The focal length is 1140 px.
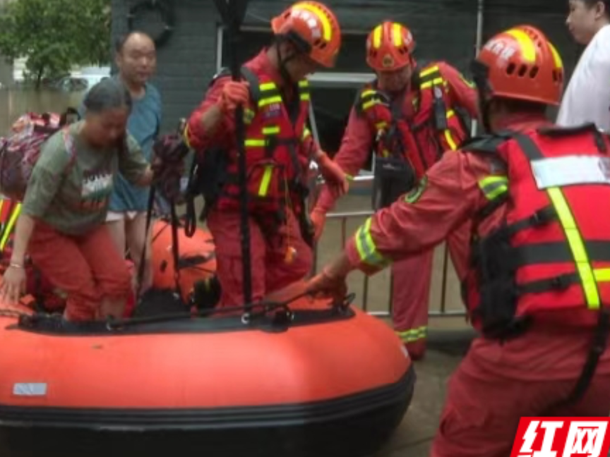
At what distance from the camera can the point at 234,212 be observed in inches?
203

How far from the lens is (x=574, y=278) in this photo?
3197 millimetres

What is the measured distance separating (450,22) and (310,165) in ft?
22.2

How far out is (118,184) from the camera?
6176 millimetres

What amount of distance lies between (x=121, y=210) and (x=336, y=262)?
9.03 ft

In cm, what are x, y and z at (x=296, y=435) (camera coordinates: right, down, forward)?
(-3, 77, 425)

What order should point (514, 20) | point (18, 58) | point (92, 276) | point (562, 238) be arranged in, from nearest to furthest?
point (562, 238), point (92, 276), point (514, 20), point (18, 58)

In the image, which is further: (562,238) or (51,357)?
(51,357)

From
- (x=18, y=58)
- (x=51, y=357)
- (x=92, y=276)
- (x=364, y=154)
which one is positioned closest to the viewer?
(x=51, y=357)

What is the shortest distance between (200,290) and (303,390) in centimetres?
151

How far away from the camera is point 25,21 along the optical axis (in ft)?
111

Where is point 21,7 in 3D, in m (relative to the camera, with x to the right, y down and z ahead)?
(-8.52, -6.67, 33.71)

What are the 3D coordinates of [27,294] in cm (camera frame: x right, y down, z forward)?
(-148, 35, 601)

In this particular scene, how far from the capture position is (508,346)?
331cm

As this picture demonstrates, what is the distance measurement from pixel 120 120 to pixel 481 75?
6.49 ft

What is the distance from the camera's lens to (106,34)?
3581 cm

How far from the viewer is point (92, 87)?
5.09 m

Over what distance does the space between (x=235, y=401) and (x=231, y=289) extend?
1.07m

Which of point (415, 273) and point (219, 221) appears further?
point (415, 273)

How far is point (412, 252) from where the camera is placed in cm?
352

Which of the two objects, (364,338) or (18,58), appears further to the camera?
(18,58)

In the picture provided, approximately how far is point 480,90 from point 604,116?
32.7 inches

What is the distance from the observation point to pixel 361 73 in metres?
12.4
